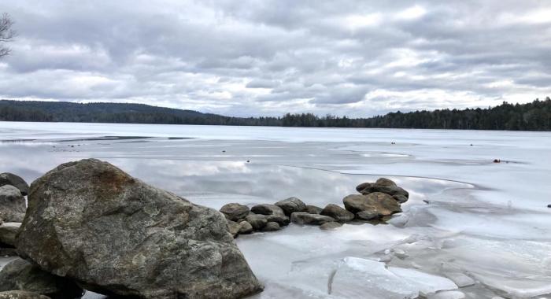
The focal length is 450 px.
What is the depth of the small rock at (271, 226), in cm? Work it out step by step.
Endpoints: (263, 228), (281, 227)
Physical size ~ 35.6 cm
Apparent size = sqrt((281 - 263)**2 + (228 - 227)**2) = 18 px
Distance = focal length * physical size / apparent size = 450 * 35.6 / 18 = 890.0 cm
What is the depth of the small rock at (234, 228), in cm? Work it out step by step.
Endpoints: (233, 221), (233, 237)
Physical size ~ 31.9 cm
Apparent size = 237 - 221 = 16 px
Distance = focal length * physical size / apparent size = 450 * 31.9 / 16 = 897.2 cm
